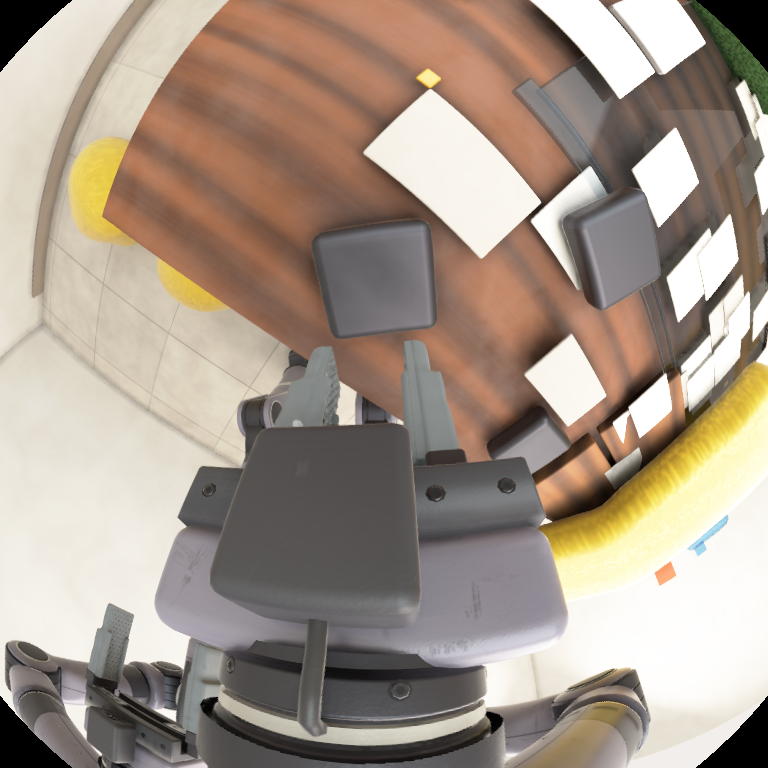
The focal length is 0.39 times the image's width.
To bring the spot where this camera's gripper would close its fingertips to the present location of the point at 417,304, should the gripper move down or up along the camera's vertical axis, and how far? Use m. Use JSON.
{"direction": "up", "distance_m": 0.041}

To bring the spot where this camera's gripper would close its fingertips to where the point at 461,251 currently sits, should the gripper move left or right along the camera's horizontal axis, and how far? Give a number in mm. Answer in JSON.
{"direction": "right", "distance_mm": 61}

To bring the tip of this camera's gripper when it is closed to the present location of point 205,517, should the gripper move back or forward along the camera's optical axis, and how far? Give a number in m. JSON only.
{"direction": "back", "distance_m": 0.096}

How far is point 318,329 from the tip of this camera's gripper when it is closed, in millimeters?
84

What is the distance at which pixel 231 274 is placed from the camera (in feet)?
0.629

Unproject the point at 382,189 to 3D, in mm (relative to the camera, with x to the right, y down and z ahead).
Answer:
(-1, -124, 162)

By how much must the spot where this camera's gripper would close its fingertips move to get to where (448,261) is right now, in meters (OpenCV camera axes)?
(0.052, -0.075, 0.034)

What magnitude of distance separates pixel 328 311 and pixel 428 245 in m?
0.076

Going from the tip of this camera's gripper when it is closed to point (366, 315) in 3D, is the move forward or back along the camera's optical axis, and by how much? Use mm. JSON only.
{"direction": "forward", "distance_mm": 31}

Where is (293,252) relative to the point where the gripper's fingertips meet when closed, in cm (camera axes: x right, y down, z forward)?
(-5.5, -8.1, 2.8)

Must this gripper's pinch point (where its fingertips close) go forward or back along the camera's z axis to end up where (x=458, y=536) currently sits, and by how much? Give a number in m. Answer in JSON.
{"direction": "back", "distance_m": 0.099}

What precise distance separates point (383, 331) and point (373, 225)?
0.229ft

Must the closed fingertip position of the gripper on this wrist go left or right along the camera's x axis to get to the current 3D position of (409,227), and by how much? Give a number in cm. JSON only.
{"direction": "right", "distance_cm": 2.2}

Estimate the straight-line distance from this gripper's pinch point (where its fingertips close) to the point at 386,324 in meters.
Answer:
0.046

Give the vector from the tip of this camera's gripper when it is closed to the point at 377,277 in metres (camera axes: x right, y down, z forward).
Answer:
(0.003, -0.055, 0.016)

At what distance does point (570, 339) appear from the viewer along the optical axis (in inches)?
7.96

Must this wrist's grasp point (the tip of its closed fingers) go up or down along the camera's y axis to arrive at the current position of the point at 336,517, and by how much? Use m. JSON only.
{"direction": "down", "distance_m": 0.029}

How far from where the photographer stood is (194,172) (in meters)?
0.142

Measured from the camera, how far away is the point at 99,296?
2.944 ft

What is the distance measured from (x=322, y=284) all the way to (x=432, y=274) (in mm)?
69
